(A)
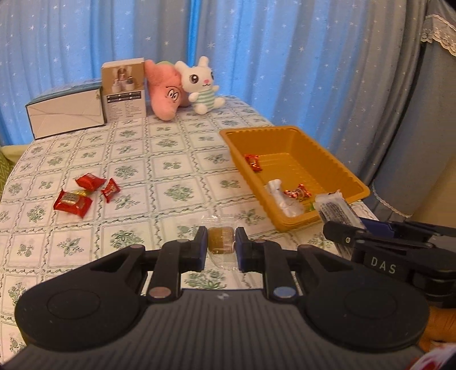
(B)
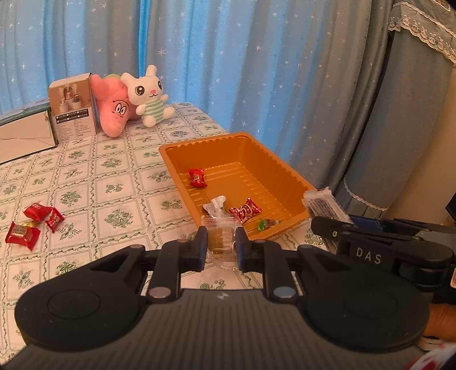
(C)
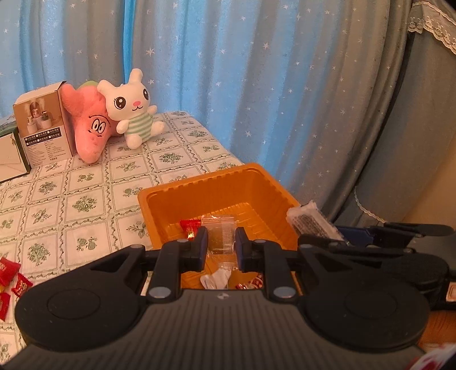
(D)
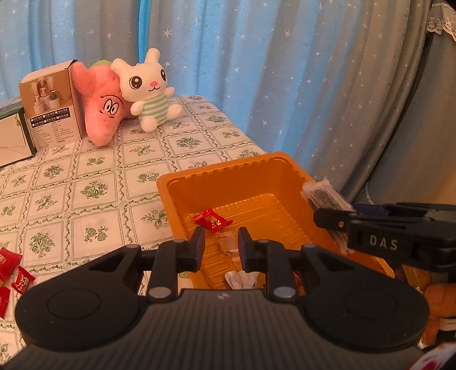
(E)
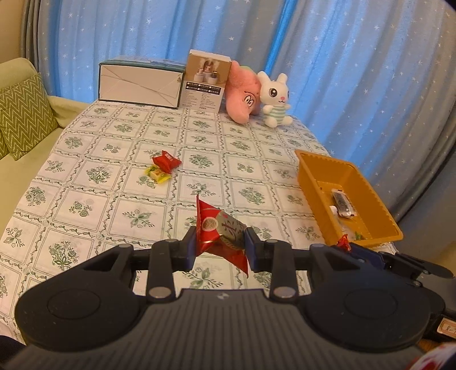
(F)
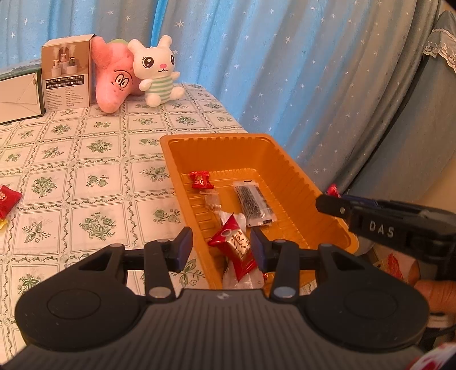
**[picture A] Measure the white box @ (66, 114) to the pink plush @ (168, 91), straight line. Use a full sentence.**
The pink plush @ (168, 91) lies at a distance from the white box @ (66, 114) of about 0.340m.

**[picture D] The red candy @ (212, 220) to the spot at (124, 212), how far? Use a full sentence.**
Taking depth into account, the red candy @ (212, 220) and the spot at (124, 212) are 0.136m apart.

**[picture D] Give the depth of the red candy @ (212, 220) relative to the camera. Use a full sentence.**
The red candy @ (212, 220) appears at a camera distance of 0.289m.

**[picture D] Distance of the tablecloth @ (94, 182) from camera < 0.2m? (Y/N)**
N

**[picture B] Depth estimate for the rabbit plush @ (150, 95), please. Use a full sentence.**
In camera coordinates, the rabbit plush @ (150, 95) has a depth of 0.572m.

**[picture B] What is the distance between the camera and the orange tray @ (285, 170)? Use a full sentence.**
The distance between the camera and the orange tray @ (285, 170) comes out to 0.398m.

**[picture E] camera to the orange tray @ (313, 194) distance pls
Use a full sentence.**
Measured from the camera, the orange tray @ (313, 194) is 0.412m away.

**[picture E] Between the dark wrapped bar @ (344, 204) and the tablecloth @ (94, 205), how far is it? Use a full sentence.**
The real-world distance between the tablecloth @ (94, 205) and the dark wrapped bar @ (344, 204) is approximately 0.515m.

